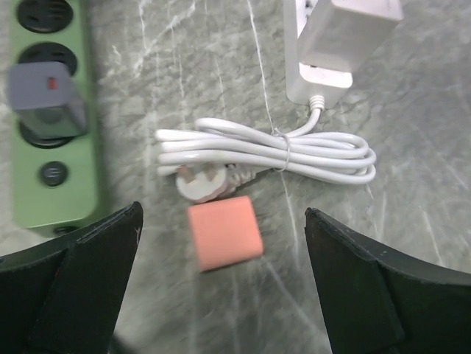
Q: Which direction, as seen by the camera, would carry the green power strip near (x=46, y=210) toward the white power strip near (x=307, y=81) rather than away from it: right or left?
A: Right.
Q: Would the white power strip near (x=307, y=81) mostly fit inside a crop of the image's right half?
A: Yes.
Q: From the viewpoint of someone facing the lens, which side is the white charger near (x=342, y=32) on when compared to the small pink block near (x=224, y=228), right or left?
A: Left.
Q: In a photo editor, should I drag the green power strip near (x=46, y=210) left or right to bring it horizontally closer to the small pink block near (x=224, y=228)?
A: Right.
